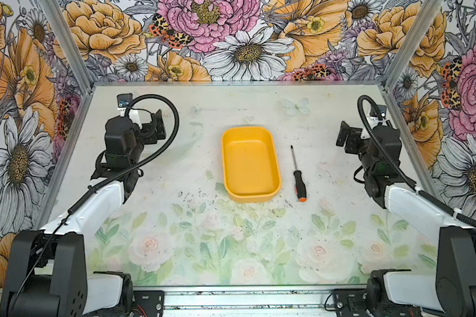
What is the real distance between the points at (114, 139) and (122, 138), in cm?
1.5
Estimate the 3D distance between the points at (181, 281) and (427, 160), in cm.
86.9
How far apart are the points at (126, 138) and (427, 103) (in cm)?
96.7
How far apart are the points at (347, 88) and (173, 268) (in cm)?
90.0
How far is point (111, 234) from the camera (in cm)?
86.8
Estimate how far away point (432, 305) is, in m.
0.52
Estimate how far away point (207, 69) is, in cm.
123.4
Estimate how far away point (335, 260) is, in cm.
82.8
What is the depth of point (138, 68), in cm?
122.6
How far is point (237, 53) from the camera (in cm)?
117.1
